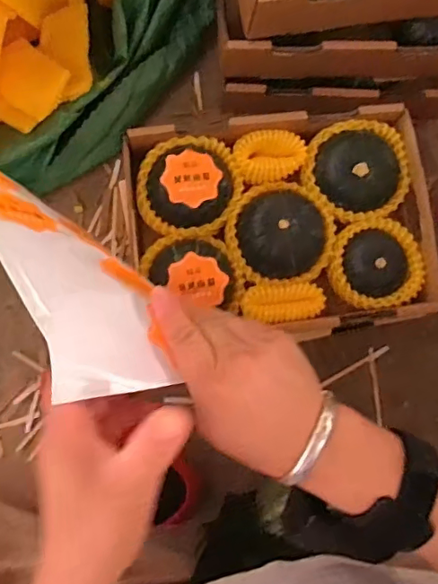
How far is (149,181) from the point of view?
54.0cm

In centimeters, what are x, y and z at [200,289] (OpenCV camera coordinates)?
(-1.9, -0.4, 51.2)

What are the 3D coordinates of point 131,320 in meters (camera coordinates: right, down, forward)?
(-0.054, 0.017, 0.319)

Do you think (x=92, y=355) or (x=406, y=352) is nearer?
(x=92, y=355)

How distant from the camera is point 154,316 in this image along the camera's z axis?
0.325 meters

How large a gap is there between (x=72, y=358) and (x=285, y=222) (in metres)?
0.311

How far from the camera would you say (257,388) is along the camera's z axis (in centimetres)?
30.3

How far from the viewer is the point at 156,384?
298mm

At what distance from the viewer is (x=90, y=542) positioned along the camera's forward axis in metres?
0.254

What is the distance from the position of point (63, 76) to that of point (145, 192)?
0.605 feet

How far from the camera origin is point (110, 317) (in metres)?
0.312

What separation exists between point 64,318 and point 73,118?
40.1 cm

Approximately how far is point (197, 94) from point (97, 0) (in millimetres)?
182

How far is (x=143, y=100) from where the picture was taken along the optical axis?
64.9 cm

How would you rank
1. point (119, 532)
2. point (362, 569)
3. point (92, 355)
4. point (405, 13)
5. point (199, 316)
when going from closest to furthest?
1. point (119, 532)
2. point (92, 355)
3. point (199, 316)
4. point (362, 569)
5. point (405, 13)

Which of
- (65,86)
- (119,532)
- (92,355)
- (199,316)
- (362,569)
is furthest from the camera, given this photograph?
(65,86)

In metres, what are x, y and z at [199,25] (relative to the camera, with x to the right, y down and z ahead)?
(-0.026, -0.360, 0.671)

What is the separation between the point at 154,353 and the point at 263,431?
0.249 feet

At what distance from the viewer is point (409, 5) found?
521 mm

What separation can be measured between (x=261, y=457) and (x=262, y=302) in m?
0.246

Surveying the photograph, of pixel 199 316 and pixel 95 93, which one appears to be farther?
pixel 95 93

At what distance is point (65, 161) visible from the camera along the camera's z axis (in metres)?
0.637

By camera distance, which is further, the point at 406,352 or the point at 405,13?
the point at 406,352
